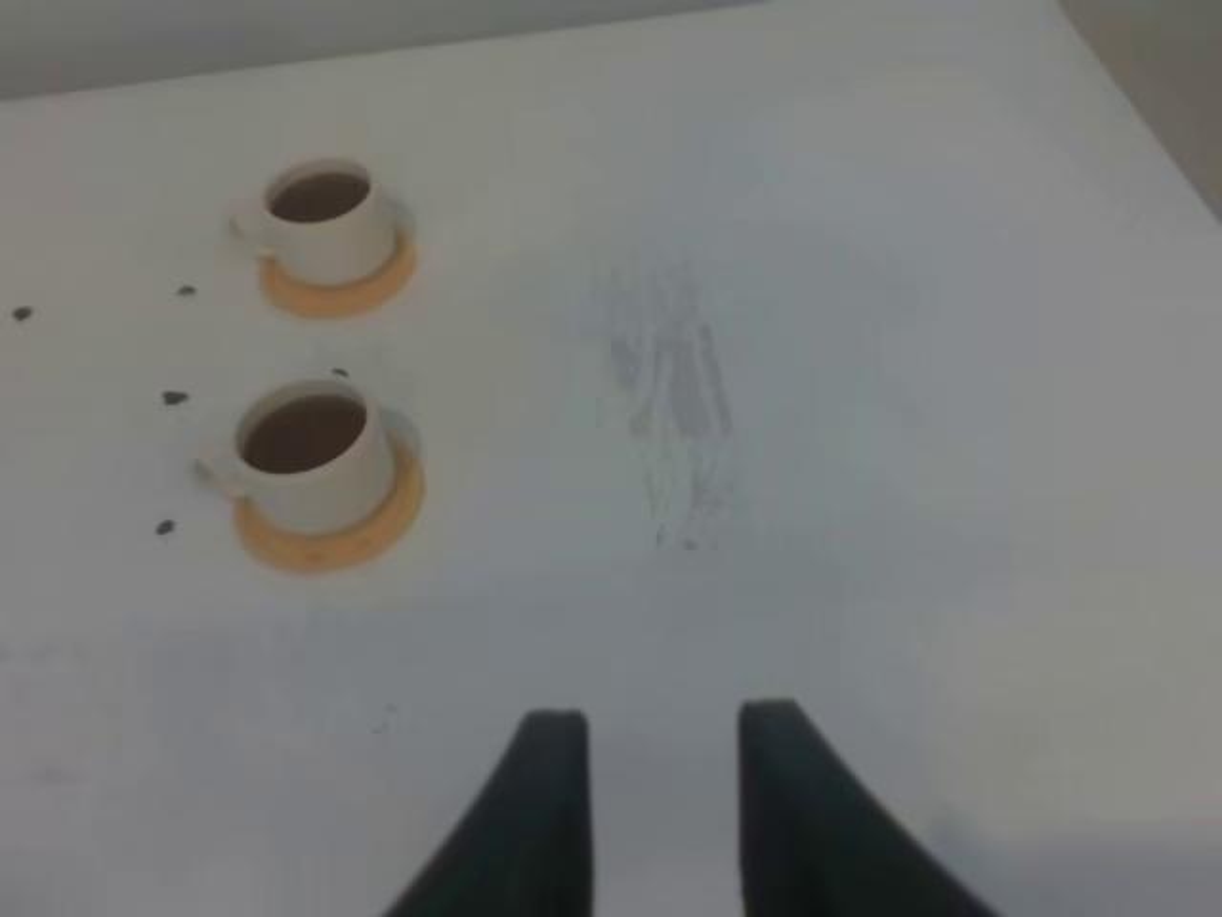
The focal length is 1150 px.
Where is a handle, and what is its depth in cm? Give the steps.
Position in the image: (249, 228)
Edges: (242, 204), (255, 254)
Size in pixels = √((255 - 242)² + (254 - 204)²) = 52 px
True size ≈ 2.2 cm
Distance = focal length · true size / size in pixels = 1150 · 2.2 / 52 = 48.7 cm
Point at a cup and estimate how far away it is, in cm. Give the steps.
Position in the image: (325, 218)
Edges: (280, 174), (361, 280)
Size in pixels = √((361 - 280)² + (280 - 174)²) = 133 px
True size ≈ 5.6 cm
Distance = focal length · true size / size in pixels = 1150 · 5.6 / 133 = 48.4 cm
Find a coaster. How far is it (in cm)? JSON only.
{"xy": [354, 545], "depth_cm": 42.2}
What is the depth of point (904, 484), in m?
0.425
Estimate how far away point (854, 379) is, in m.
0.463
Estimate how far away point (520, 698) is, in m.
0.380
